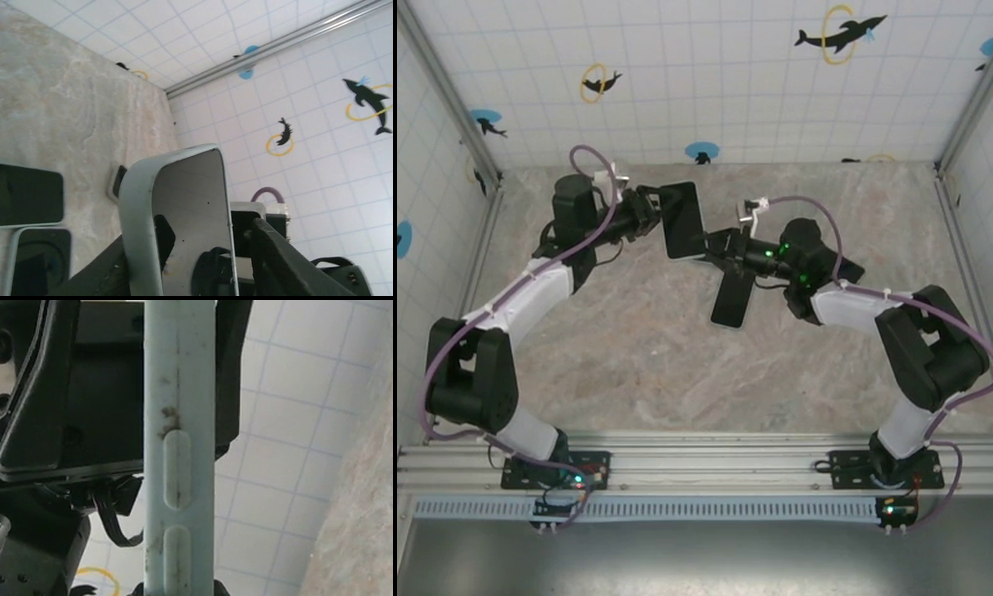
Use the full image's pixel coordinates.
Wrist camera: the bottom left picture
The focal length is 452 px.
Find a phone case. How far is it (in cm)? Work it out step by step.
Location: (177, 335)
Opposite edges: (144, 439), (214, 439)
Span in the image = 214 - 144 = 70 px
True span ≈ 1.2 cm
Distance from the camera = focal length * true span / span in the image = 452 * 1.2 / 70 = 7.7 cm
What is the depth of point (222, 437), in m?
0.162
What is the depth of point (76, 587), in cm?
70.9
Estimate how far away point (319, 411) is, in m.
0.667
